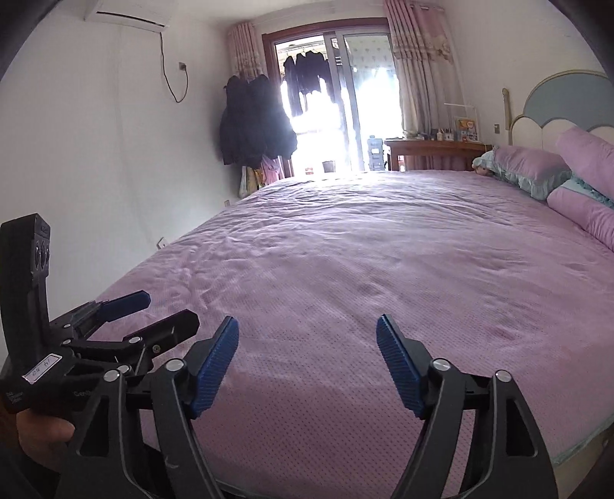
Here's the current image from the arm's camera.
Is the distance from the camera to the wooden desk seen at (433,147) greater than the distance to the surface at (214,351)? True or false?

true

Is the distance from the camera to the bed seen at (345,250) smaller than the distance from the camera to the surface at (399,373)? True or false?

false

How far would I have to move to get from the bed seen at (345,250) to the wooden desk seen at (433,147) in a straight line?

~200.0 centimetres

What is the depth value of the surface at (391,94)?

Depth: 213.0 centimetres.

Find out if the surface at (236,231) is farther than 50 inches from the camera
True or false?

false

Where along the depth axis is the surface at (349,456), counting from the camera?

Maybe 14.3 centimetres.

